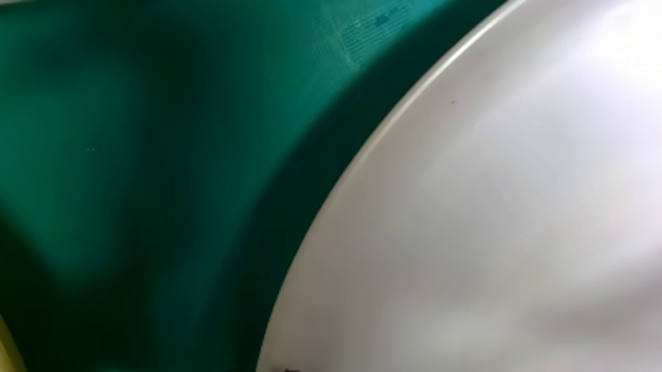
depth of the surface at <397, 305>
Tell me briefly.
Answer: It's roughly 10.1 cm from the lens.
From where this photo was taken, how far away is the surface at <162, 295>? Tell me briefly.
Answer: Approximately 9.4 cm.
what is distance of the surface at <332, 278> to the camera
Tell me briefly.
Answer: Around 9.7 cm.
